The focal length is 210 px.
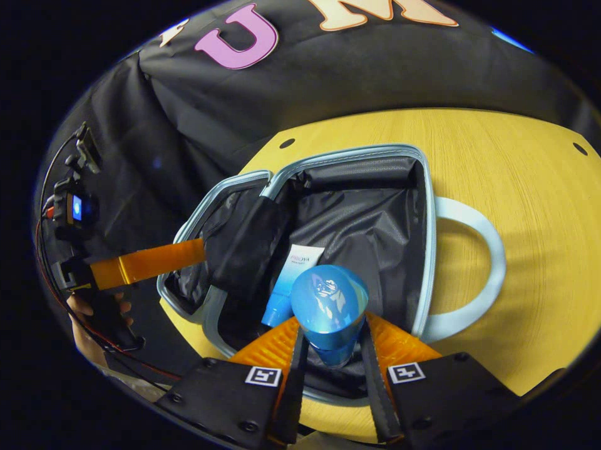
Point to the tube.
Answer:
[289,277]

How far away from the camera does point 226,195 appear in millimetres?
395

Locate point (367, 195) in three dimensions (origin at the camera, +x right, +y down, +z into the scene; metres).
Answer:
(0.101, -0.052, 0.288)

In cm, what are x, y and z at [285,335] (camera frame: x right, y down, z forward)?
(-1.2, 7.8, 10.8)

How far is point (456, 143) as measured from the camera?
28.3 cm

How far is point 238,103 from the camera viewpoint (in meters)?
0.540

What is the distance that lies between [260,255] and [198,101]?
718 millimetres

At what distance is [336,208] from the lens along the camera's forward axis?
308 mm

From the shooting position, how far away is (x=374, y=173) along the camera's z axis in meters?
0.254

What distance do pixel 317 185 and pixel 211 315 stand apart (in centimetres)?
27.8

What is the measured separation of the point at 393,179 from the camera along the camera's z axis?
0.803 feet

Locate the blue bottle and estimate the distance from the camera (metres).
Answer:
(328, 307), 0.075 metres

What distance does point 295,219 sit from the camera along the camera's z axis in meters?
0.331

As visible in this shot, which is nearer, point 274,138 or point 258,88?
point 258,88

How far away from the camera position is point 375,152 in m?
0.237

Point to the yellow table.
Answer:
(557,206)

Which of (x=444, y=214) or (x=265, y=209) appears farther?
(x=265, y=209)

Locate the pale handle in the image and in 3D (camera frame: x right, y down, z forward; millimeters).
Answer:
(476, 262), at (213, 51, 172)

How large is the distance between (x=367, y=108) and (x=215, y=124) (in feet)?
1.833

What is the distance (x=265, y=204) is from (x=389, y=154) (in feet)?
0.631

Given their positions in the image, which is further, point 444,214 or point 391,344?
point 444,214
